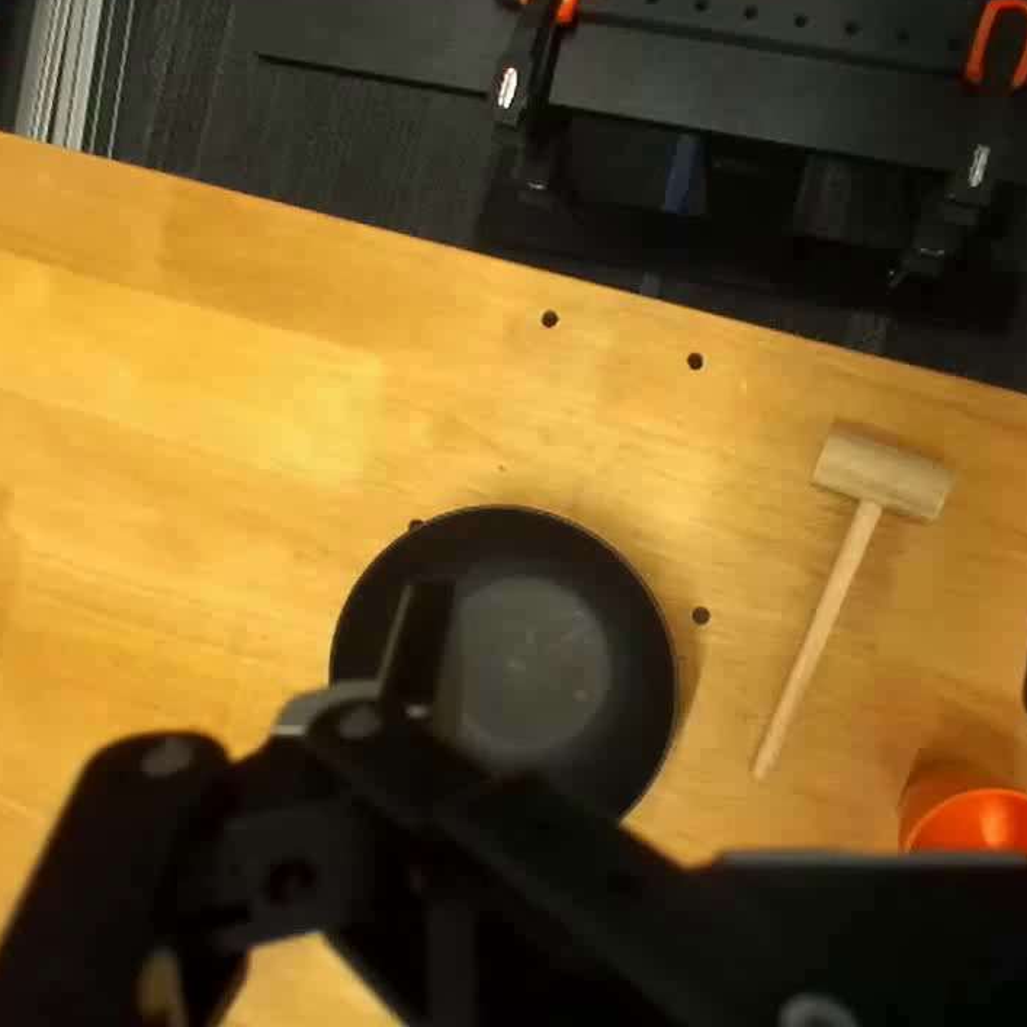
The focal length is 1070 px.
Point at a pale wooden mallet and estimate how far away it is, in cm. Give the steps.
Location: (869, 469)
Endpoints: (754, 774), (895, 447)
Size in pixels = sqrt((895 - 754)^2 + (774 - 447)^2) = 356 px
Actual size: about 18.0 cm
Distance from the camera = focal length * actual size / size in pixels = 1070 * 18.0 / 356 = 54.1 cm
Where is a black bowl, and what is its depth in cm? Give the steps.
Location: (558, 673)
Endpoints: (375, 559), (674, 724)
Size in pixels = sqrt((674 - 375)^2 + (724 - 559)^2) = 342 px
Actual size: about 17.2 cm
Distance from the camera = focal length * actual size / size in pixels = 1070 * 17.2 / 342 = 53.8 cm
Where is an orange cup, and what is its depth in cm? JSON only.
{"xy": [965, 814], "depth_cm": 50.9}
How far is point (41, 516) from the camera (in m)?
0.634
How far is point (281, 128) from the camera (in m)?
1.495
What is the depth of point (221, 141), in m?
1.513
